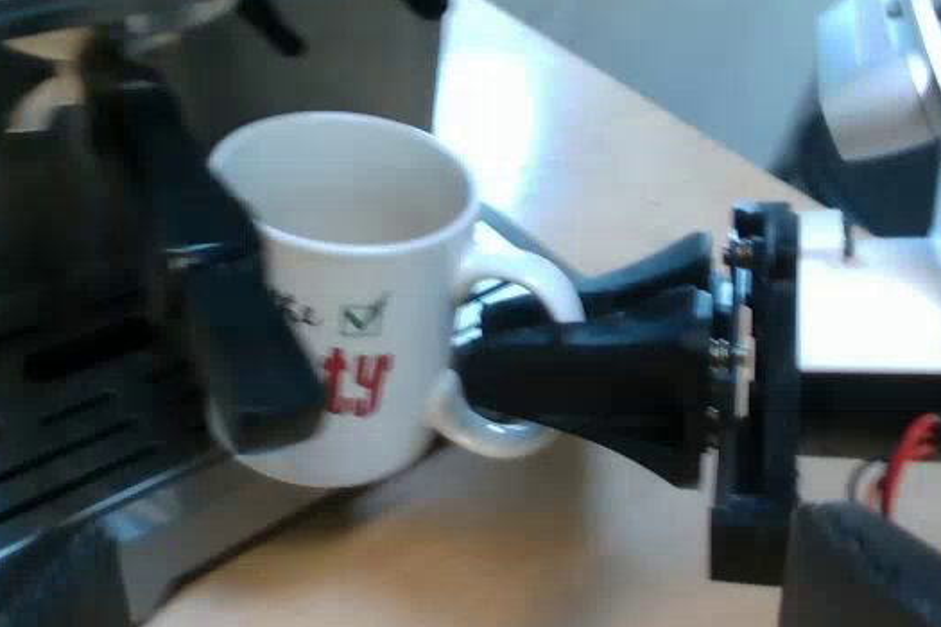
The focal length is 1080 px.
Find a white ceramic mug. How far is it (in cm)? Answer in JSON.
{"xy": [364, 208], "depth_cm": 35.8}
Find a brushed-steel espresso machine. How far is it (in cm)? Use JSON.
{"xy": [18, 396], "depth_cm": 39.0}
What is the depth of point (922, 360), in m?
0.270
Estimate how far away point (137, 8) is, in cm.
25.9
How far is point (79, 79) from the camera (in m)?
0.301
